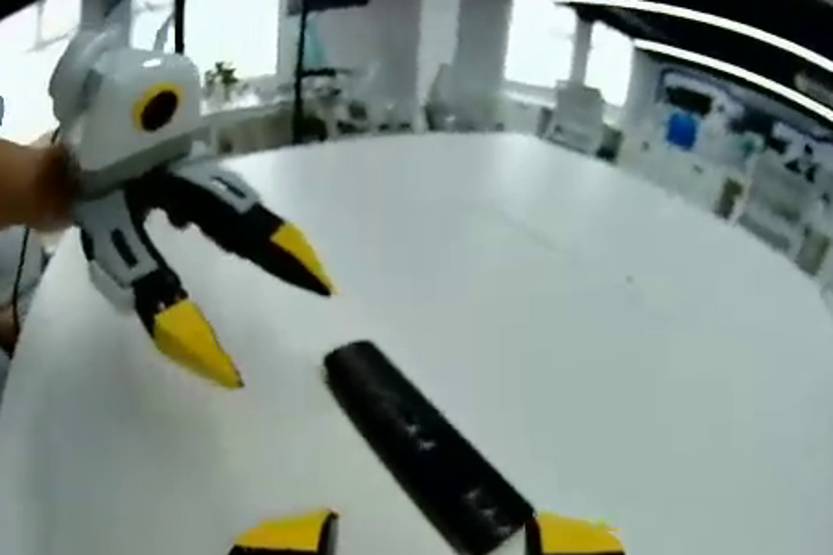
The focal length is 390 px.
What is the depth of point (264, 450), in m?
0.189
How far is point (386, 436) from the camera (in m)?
0.195
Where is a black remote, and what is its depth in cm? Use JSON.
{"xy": [469, 502], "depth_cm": 16.5}
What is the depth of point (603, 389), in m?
0.244
